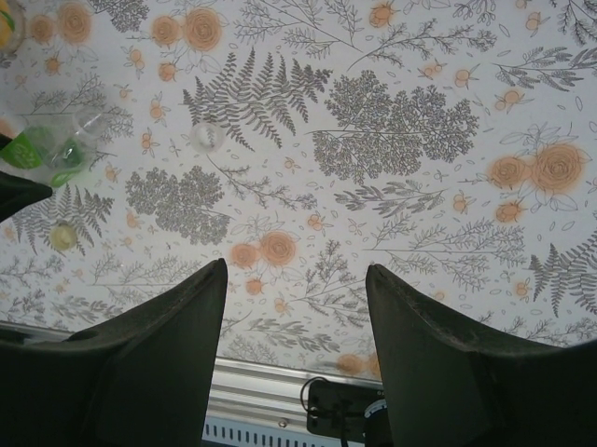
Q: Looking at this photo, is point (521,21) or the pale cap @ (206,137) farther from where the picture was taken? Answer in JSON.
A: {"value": "pale cap @ (206,137)"}
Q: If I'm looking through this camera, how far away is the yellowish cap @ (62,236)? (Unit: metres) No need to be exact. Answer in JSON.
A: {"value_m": 0.46}
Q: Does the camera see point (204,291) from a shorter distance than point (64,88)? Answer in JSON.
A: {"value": true}
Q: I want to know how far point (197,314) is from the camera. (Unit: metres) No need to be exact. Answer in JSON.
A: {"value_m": 0.11}
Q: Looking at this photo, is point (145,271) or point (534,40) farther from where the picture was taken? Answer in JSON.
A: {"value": "point (145,271)"}
